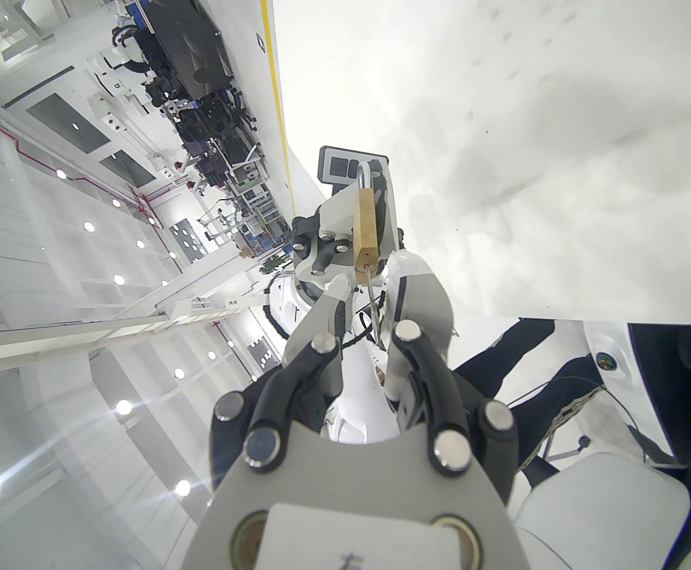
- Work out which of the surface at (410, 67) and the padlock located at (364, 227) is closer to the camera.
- the padlock located at (364, 227)
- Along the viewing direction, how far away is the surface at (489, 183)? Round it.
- ~26 cm
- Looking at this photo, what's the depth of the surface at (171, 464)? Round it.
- ~458 cm
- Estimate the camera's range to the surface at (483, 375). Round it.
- ~101 cm
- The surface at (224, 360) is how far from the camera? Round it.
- ~644 cm
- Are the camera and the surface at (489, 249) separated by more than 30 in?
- nope
